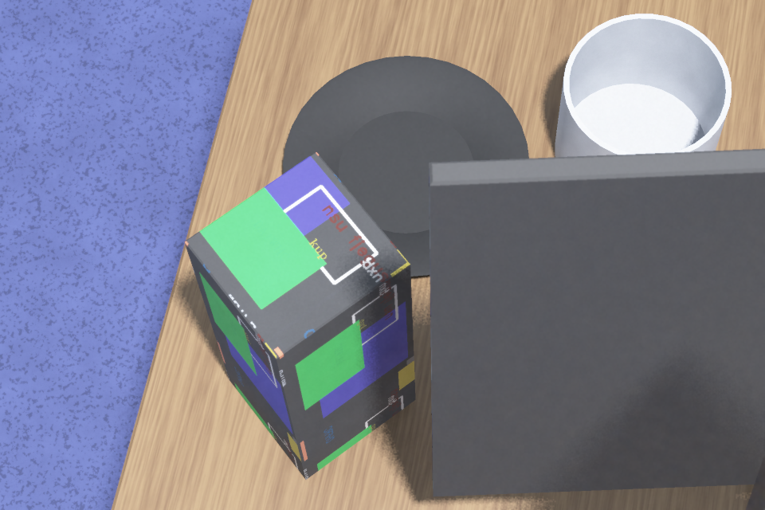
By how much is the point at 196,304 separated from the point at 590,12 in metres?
0.29

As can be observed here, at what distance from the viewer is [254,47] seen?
1.05 m

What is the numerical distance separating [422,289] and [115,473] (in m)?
0.76

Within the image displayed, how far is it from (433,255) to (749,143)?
0.48 metres

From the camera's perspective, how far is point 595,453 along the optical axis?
796mm

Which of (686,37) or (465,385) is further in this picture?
(686,37)

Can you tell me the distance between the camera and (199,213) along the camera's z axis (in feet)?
3.31

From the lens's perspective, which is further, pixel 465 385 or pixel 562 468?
pixel 562 468

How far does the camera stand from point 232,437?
95.3 centimetres

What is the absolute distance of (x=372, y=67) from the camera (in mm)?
1027

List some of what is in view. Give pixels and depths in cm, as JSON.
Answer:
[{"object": "box", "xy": [309, 312], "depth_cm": 77.8}]

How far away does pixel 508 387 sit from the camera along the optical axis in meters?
0.71

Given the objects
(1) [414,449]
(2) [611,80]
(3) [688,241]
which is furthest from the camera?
(2) [611,80]

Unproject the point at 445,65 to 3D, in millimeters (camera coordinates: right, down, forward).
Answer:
(37, -110, 1025)

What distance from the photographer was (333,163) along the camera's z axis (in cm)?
101.1

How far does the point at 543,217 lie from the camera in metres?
0.56

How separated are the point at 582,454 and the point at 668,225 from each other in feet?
0.82

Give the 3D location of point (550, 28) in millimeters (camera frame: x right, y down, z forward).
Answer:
(100, -135, 1050)
